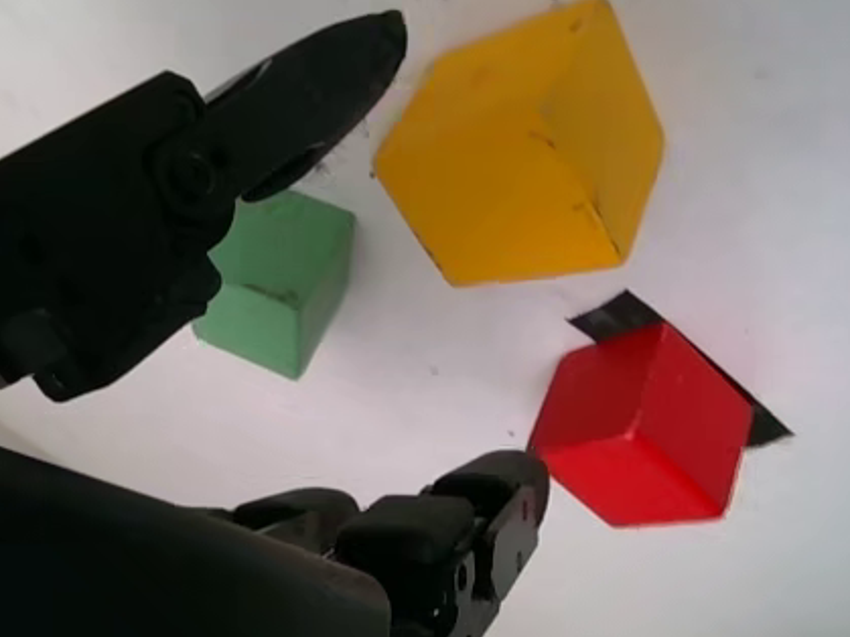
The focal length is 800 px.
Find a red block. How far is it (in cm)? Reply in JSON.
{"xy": [640, 431], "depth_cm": 24.4}
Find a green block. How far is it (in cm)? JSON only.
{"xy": [285, 254], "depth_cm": 27.9}
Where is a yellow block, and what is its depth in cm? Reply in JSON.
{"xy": [518, 163], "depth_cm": 18.0}
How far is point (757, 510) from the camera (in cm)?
32.8
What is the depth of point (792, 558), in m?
0.345
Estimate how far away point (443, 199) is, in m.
0.200
